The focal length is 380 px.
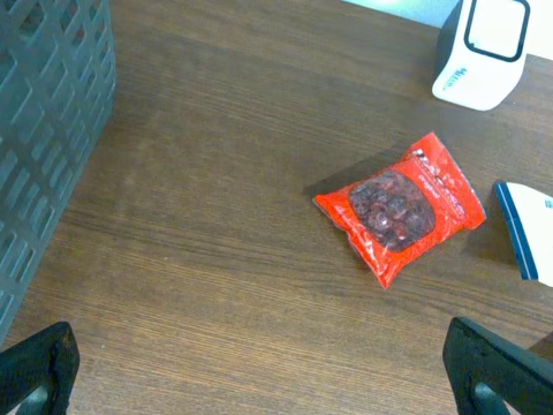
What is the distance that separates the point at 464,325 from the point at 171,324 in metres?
0.293

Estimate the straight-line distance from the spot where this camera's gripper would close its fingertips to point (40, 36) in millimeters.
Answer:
226

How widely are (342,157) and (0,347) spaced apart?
378mm

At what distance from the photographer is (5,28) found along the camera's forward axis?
182 mm

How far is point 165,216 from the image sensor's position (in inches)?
14.70

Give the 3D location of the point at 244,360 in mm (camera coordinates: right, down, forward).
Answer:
(-29, 137, 334)

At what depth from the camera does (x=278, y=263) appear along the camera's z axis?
375 millimetres

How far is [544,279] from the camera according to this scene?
374mm

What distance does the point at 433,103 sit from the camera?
19.56 inches

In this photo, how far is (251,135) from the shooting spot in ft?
1.405

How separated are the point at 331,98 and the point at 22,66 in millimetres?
343

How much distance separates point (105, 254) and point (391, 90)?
0.395m

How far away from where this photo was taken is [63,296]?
32.8cm

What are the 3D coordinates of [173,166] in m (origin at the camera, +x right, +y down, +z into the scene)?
(-0.110, -0.044, 0.396)

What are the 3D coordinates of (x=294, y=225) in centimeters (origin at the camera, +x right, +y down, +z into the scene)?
(1.8, 1.9, 39.4)

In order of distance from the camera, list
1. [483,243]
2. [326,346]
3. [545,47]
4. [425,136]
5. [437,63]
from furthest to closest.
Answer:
[545,47], [437,63], [425,136], [483,243], [326,346]

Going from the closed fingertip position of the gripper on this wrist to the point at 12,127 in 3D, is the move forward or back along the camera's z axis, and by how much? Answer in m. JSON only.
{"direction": "forward", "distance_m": 0.117}

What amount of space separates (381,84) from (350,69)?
45mm

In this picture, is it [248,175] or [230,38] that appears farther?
[230,38]

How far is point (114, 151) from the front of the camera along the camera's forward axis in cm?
39.1

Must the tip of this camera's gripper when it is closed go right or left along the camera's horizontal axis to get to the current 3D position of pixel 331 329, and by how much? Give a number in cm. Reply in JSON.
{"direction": "right", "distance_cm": 5.6}

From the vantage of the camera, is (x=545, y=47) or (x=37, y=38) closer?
(x=37, y=38)

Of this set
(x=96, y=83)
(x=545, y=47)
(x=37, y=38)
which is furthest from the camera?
(x=545, y=47)

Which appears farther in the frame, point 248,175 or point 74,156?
point 248,175

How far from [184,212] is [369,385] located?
0.241m

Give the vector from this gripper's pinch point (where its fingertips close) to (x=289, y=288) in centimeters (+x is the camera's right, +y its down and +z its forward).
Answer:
(1.7, 4.5, 27.2)

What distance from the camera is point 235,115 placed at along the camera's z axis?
0.435 metres
